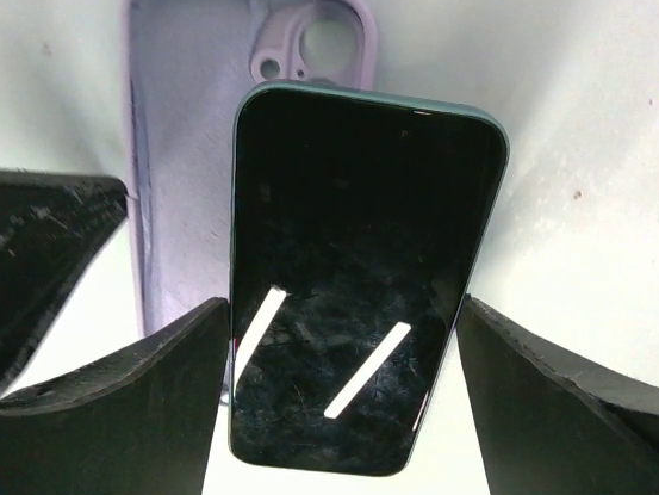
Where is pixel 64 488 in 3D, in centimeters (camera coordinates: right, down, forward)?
(-3.7, 3.3, 6.5)

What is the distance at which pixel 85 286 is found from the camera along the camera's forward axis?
7.73 inches

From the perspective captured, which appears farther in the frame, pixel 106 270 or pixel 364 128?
pixel 106 270

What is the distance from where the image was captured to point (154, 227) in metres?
0.181

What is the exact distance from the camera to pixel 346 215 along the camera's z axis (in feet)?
0.457

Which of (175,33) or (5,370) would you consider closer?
(5,370)

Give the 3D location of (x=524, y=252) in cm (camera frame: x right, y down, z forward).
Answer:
(6.7, 0.1, 15.9)

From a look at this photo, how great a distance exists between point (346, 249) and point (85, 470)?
0.091 meters

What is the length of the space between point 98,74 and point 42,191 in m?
0.049

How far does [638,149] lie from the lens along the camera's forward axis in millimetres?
143

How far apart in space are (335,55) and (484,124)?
5.3cm

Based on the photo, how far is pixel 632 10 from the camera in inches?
5.09

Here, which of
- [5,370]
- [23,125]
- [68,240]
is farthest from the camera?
[23,125]

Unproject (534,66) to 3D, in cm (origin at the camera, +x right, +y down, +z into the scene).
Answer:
(6.2, -5.5, 14.0)

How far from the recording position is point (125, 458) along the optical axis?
8.0 cm

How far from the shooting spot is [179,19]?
0.153m

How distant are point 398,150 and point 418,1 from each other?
0.047 meters

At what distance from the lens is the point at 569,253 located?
0.157 meters

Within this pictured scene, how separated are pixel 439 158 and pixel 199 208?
0.091 meters

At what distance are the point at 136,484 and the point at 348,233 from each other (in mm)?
84

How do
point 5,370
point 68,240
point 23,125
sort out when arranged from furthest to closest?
point 23,125 > point 68,240 > point 5,370

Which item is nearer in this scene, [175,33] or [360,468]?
[175,33]

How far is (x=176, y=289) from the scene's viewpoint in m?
0.188
